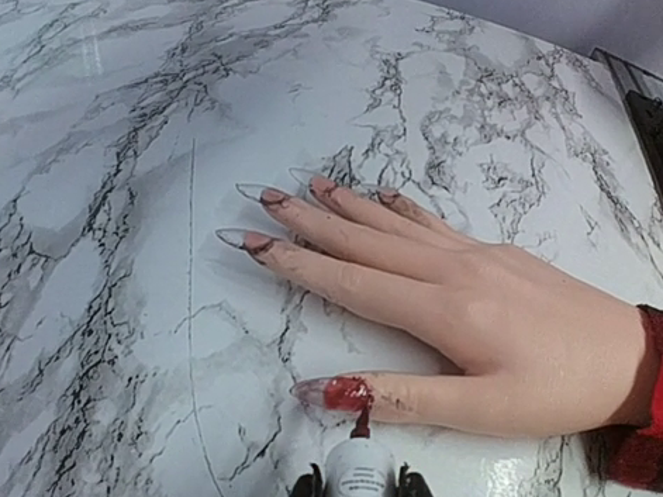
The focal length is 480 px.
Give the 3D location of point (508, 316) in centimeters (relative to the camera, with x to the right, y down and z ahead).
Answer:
(6.2, 2.4, 15.9)

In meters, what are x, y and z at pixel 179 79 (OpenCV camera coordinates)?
(-0.101, -0.111, 0.290)

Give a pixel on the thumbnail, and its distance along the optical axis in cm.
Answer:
(327, 392), 14.6 cm

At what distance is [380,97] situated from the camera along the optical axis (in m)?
0.30

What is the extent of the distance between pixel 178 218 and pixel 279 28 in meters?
0.22

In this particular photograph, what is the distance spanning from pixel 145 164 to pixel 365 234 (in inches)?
4.94

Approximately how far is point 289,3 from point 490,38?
195 mm

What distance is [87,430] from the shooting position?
14.3 centimetres

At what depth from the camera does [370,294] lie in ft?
0.56

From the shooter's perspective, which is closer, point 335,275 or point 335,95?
point 335,275

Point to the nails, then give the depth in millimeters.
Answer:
[266, 199], 199 millimeters

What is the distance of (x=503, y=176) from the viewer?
26.5 centimetres

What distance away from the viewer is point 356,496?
0.08m

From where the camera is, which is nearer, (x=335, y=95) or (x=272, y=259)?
(x=272, y=259)

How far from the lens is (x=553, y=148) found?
0.968 ft

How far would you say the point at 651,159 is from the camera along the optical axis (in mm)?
316

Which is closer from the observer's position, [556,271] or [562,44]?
[556,271]

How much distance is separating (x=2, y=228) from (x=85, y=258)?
0.05 meters

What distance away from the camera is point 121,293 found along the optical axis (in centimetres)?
18.2
